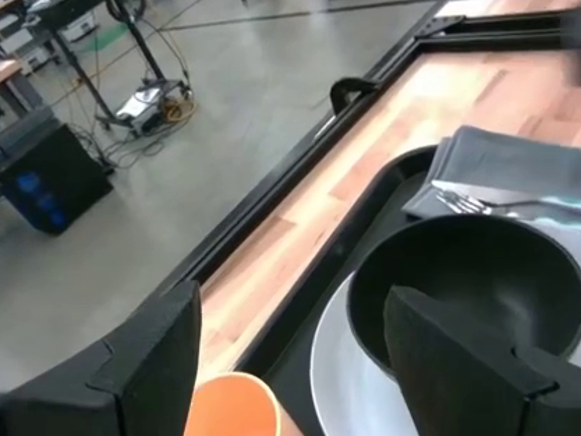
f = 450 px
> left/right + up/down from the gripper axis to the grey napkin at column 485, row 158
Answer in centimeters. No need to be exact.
Right by 23 centimeters, down by 4 centimeters.
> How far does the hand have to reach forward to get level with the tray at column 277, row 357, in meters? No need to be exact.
0.26 meters.
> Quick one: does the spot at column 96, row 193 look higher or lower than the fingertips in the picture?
Higher.
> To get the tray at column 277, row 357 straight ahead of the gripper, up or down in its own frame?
Down.
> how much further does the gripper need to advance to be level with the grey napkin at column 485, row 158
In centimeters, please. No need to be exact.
36 centimeters.
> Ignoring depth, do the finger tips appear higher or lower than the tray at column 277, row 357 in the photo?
Higher.
